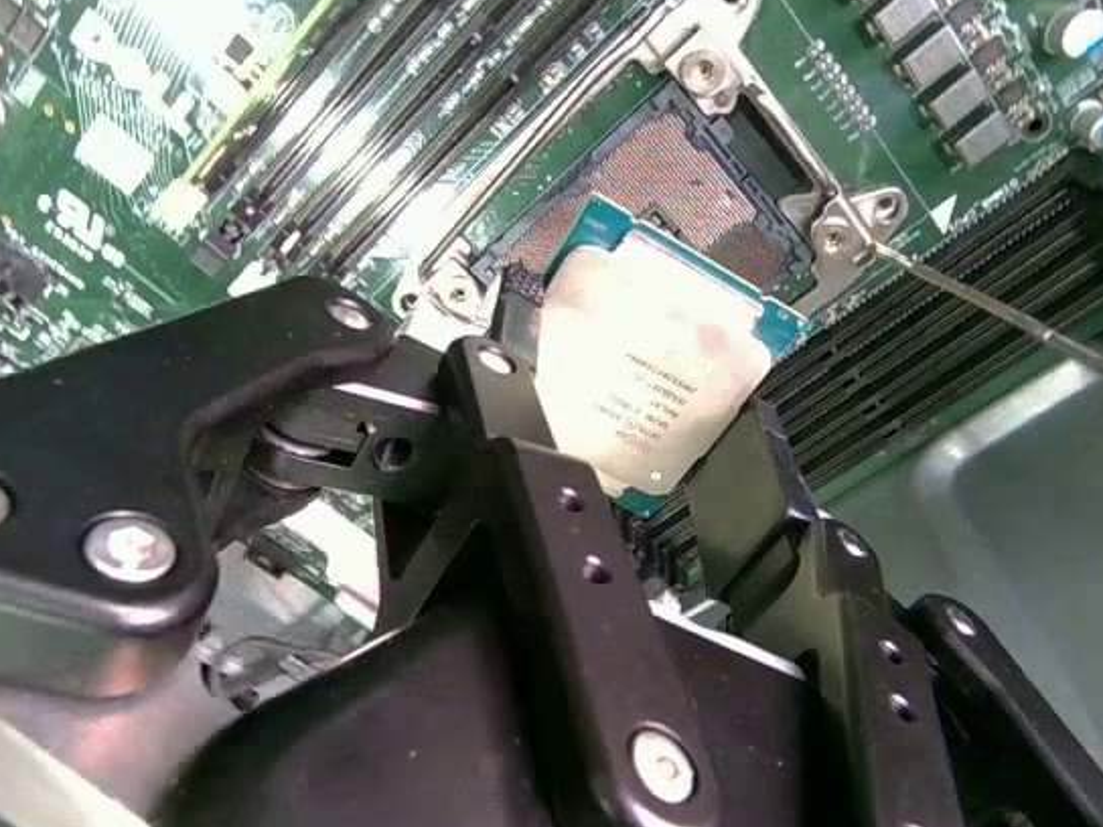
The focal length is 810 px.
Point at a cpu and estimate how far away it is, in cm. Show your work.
Position in the image: (657, 373)
Edge pixels: (546, 298), (730, 421)
Size in the image = sqrt((730 - 546)^2 + (421 - 298)^2) = 221 px
True size ≈ 4.2 cm
Depth = focal length * true size / size in the image = 810 * 4.2 / 221 = 15.4 cm
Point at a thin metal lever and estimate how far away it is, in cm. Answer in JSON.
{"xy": [1022, 321], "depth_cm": 13.7}
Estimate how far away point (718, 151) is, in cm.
16.5
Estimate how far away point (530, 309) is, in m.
0.14
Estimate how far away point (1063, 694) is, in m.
0.15
